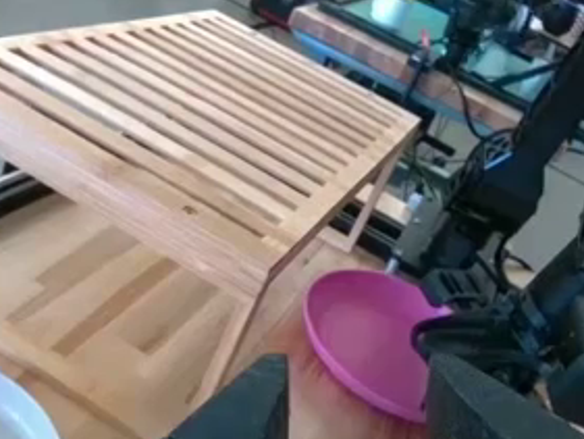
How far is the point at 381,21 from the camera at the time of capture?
1845mm

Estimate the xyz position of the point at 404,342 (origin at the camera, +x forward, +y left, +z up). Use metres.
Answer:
(0.653, -0.110, -0.121)

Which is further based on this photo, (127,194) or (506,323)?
(506,323)

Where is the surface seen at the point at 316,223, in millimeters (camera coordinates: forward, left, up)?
(417, -15, -3)

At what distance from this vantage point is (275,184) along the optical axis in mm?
439

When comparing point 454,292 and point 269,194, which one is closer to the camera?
point 269,194

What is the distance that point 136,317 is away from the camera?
53.9cm

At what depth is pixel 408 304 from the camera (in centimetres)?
68.7

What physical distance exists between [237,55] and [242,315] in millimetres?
338

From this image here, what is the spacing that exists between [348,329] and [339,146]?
0.188m

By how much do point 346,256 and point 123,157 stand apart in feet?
1.308

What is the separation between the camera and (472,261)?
2.457 feet

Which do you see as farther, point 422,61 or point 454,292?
point 422,61

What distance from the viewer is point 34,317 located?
1.631 feet

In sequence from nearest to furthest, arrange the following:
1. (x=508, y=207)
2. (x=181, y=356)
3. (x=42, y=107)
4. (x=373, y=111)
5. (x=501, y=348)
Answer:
(x=42, y=107), (x=501, y=348), (x=181, y=356), (x=373, y=111), (x=508, y=207)

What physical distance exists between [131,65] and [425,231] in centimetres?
40.5

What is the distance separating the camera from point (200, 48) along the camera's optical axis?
0.611 m

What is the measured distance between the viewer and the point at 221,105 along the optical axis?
0.519 m

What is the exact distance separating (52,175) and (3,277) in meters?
0.173

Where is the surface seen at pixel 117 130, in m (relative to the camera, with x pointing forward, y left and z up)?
(0.425, 0.108, 0.055)

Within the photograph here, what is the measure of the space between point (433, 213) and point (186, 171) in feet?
1.482

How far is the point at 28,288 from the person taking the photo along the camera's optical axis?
0.521 m

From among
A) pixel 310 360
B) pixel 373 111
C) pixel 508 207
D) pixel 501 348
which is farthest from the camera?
pixel 508 207
